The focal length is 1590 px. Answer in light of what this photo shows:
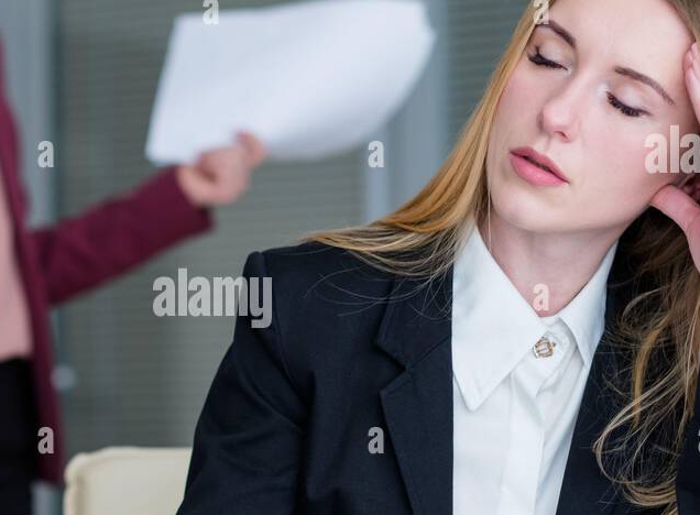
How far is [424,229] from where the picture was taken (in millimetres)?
1601

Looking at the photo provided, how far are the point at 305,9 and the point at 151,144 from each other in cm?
55

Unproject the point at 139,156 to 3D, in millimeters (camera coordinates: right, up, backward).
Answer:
(-473, 227, -3570)

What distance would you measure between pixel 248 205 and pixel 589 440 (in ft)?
6.97

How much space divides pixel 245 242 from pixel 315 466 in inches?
83.1

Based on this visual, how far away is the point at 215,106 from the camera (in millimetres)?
3007

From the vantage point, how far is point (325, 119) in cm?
300

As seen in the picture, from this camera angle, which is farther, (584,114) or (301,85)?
(301,85)

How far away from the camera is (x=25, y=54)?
360 centimetres

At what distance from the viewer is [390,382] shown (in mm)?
1454

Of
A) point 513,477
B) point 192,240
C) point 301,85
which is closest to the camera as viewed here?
point 513,477

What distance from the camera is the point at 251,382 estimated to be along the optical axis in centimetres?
148

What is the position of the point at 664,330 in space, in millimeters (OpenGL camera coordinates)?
(303, -72, -1568)

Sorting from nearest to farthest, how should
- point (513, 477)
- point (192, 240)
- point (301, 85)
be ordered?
point (513, 477), point (301, 85), point (192, 240)

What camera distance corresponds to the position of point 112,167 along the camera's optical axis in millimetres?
3579

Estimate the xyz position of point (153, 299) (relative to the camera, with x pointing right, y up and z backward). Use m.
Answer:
(-0.44, -0.09, -3.54)

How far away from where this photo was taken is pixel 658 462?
147 centimetres

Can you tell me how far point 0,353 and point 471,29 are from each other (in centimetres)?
139

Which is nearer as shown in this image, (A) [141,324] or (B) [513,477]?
(B) [513,477]

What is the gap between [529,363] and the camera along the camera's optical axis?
59.0 inches

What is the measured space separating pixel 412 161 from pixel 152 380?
2.50 ft

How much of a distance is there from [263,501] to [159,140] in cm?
182

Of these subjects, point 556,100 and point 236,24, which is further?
point 236,24
